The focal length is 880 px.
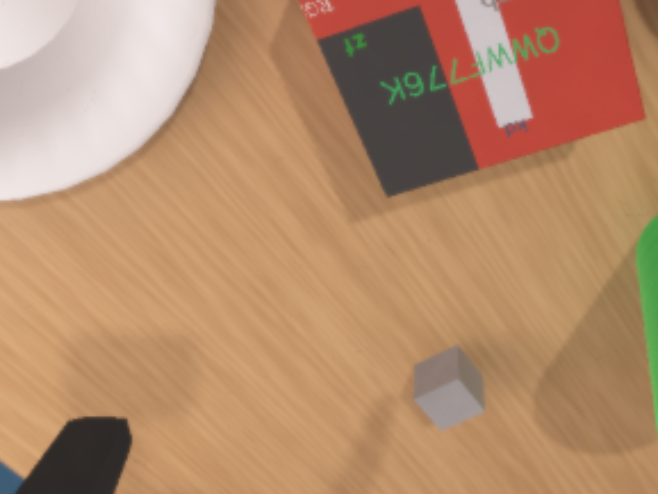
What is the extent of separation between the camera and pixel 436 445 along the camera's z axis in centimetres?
50.5

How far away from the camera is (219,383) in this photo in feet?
1.616

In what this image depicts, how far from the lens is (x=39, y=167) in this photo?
1.330ft

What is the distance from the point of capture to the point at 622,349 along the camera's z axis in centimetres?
45.2

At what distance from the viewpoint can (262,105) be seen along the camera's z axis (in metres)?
0.396

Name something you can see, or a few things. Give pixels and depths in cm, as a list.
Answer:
- box (474, 23): 30.2 cm
- block (449, 388): 44.2 cm

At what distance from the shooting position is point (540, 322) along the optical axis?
447 millimetres

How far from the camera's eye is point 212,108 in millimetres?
400
